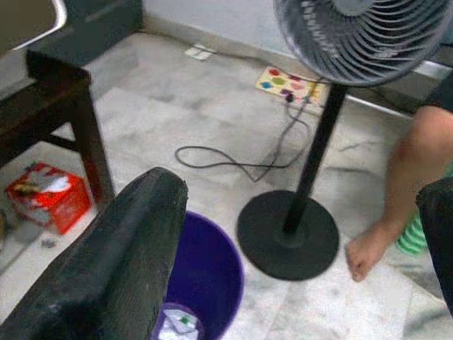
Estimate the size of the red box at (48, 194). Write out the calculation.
Actual size ≈ 15.9 cm
Edges: (26, 172), (75, 220)
Apparent size = √((75 − 26)² + (220 − 172)²) = 69 px
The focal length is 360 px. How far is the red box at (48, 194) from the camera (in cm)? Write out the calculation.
Distance = focal length × actual size / apparent size = 360 × 15.9 / 69 = 83.0 cm
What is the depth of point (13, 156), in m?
0.59
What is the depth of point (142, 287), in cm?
7.4
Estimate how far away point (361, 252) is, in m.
0.97
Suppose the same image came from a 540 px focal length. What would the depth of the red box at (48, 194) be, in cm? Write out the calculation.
Distance = focal length × actual size / apparent size = 540 × 15.9 / 69 = 124.4 cm
